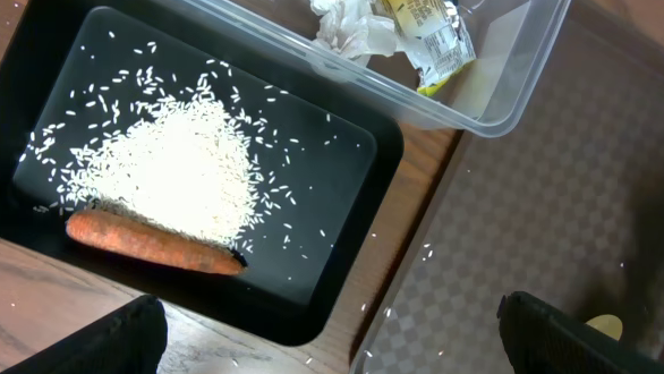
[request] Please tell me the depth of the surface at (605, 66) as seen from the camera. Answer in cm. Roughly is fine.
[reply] 34 cm
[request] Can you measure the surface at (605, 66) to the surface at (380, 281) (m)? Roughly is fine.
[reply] 0.29 m
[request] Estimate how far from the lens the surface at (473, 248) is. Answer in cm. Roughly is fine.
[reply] 33 cm
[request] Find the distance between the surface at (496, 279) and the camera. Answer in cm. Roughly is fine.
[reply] 33 cm
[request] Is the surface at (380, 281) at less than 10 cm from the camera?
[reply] no
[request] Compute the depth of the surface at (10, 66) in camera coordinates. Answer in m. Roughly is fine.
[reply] 0.24 m
